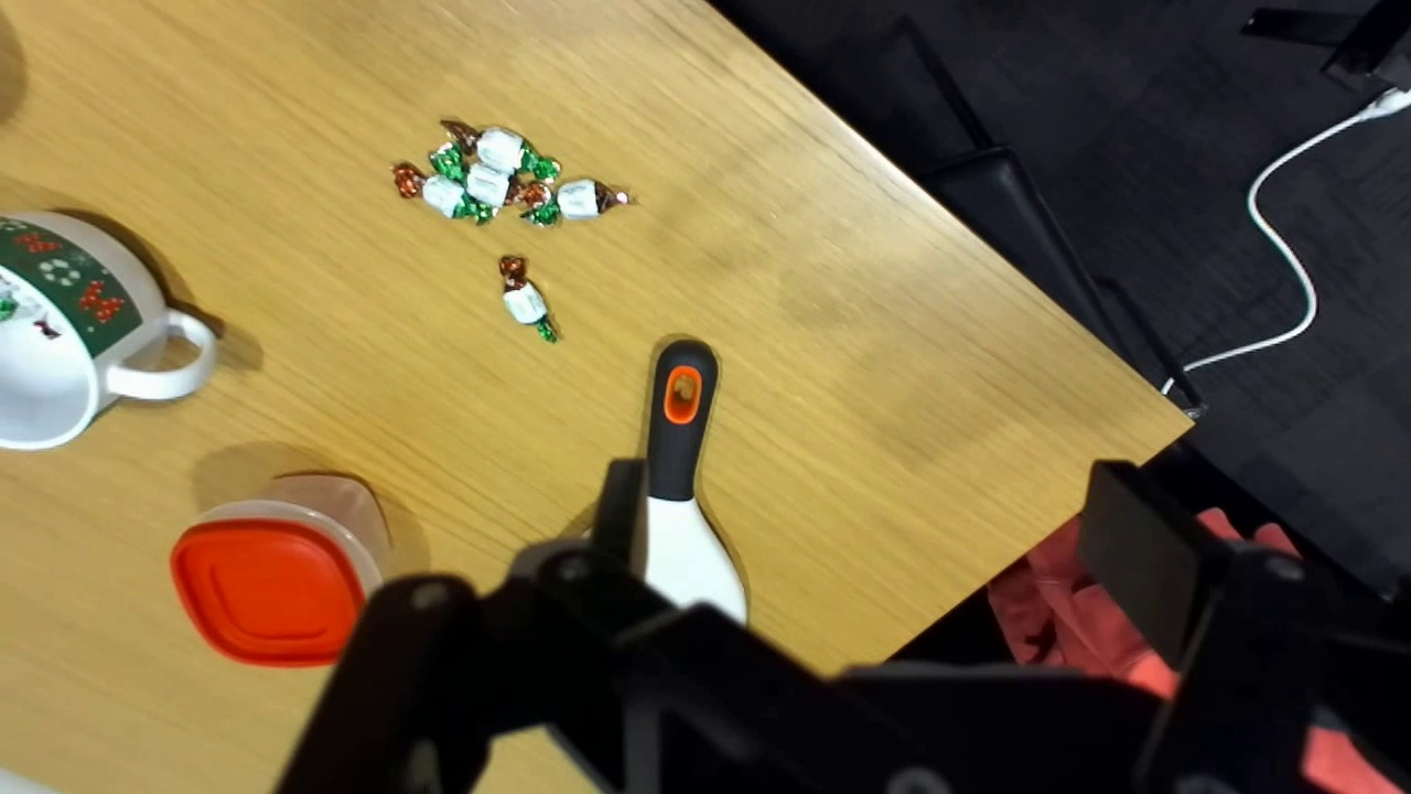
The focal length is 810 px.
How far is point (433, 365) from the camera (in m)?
0.511
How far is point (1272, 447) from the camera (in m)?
1.407
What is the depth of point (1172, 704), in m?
0.080
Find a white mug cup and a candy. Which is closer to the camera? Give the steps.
White mug cup: pixel (95, 323), depth ≈ 42.6 cm
Candy: pixel (526, 307), depth ≈ 47.4 cm
Compare the depths: 42.6 < 47.4
Answer: white mug cup
